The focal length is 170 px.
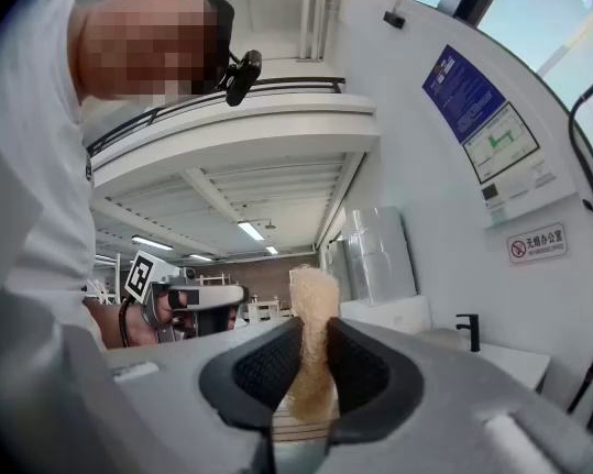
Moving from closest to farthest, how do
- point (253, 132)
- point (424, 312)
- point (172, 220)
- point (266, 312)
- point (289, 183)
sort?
point (424, 312), point (253, 132), point (289, 183), point (172, 220), point (266, 312)

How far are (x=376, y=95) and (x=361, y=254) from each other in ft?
4.782

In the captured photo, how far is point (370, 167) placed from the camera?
5.153 ft

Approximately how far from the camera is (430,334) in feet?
2.158

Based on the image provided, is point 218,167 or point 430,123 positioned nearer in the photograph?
point 430,123

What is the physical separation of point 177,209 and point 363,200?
3.209 m

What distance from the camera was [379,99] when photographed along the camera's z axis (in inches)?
43.84

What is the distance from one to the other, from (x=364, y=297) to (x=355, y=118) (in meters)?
1.587

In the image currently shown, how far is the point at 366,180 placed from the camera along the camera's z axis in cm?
170.0

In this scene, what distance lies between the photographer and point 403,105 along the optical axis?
2.737 ft

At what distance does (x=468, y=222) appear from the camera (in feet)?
1.812

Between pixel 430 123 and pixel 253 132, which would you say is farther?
pixel 253 132

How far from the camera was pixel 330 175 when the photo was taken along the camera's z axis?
234.5 centimetres

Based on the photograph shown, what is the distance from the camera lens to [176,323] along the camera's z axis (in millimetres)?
203

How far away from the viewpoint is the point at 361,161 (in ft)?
5.793

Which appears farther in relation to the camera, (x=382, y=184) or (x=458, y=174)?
(x=382, y=184)

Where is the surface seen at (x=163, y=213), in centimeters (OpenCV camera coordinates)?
(-267.2, -43.9, 290.9)

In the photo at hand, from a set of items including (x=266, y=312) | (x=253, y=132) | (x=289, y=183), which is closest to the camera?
(x=253, y=132)

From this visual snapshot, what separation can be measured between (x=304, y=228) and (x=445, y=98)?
4.216 metres

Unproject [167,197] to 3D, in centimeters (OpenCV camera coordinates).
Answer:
(-214.9, -63.4, 241.3)

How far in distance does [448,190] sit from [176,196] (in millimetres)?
3319

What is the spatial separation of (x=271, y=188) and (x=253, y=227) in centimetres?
89.8

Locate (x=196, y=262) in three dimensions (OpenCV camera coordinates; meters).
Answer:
(-4.230, 1.069, 6.576)
